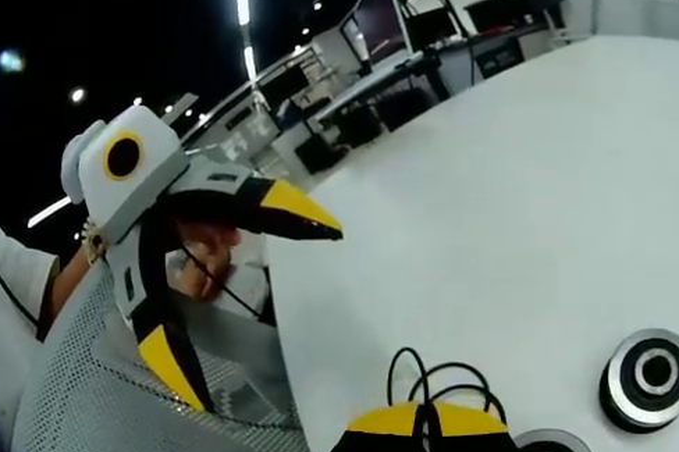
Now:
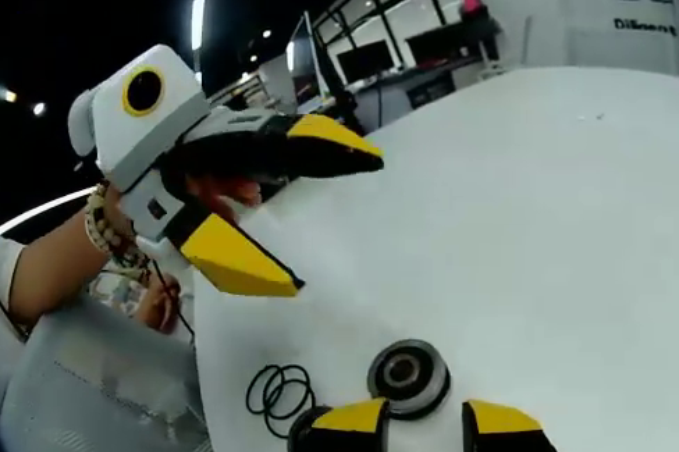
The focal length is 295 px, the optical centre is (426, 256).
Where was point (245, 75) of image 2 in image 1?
[298, 48]
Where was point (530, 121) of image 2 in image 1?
[648, 87]
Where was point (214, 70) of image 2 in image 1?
[267, 42]
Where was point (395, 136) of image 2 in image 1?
[497, 93]
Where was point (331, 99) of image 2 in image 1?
[419, 53]
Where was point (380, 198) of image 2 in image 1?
[513, 152]
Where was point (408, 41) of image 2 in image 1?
[467, 9]
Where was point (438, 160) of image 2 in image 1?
[568, 117]
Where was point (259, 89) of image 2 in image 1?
[314, 61]
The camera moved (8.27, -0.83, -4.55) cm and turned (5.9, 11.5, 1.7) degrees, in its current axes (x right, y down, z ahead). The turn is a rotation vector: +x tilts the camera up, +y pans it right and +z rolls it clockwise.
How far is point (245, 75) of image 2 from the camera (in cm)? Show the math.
In image 1: (298, 48)
Lens distortion: too large to triangulate
Depth ≈ 366.2 cm
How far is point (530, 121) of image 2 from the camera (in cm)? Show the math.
In image 1: (648, 87)
Lens distortion: too large to triangulate
Depth ≈ 40.0 cm
